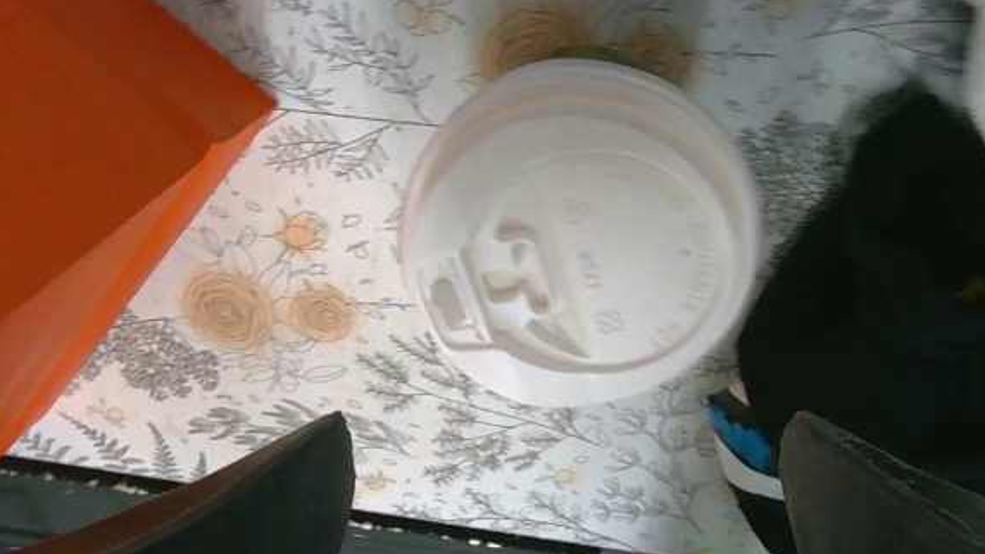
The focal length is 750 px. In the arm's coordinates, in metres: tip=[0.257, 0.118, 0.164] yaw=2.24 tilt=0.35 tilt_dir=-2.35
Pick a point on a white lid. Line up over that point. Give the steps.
White lid: pixel (580, 223)
Where the gripper would land: (574, 318)
Gap right in the image ≈ 0.001 m
Gap up in the image ≈ 0.026 m
Image right, in the arm's axes = (cos(yaw), sin(yaw)) = (cos(2.24), sin(2.24)) = (-0.620, 0.784)
Image up, in the arm's axes = (-sin(yaw), cos(yaw)) = (-0.784, -0.620)
Move = gap right * image right + gap up * image up = 0.001 * (-0.620, 0.784) + 0.026 * (-0.784, -0.620) = (-0.021, -0.015) m
New position = tip + move = (0.257, 0.118) + (-0.021, -0.015) = (0.236, 0.103) m
Length of the move = sqrt((-0.021)^2 + (-0.015)^2) = 0.026 m
Already lined up (within 0.02 m)? 0.026 >= 0.02, so no
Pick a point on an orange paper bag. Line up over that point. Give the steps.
Orange paper bag: pixel (47, 123)
Where the gripper would land: (574, 318)
Gap right in the image ≈ -0.133 m
Gap up in the image ≈ 0.044 m
Image right, in the arm's axes = (cos(yaw), sin(yaw)) = (cos(2.24), sin(2.24)) = (-0.620, 0.784)
Image up, in the arm's axes = (-sin(yaw), cos(yaw)) = (-0.784, -0.620)
Move = gap right * image right + gap up * image up = -0.133 * (-0.620, 0.784) + 0.044 * (-0.784, -0.620) = (0.048, -0.132) m
New position = tip + move = (0.257, 0.118) + (0.048, -0.132) = (0.305, -0.014) m
Length of the move = sqrt(0.048^2 + (-0.132)^2) = 0.140 m
Already lined up (within 0.02 m)? 0.140 >= 0.02, so no
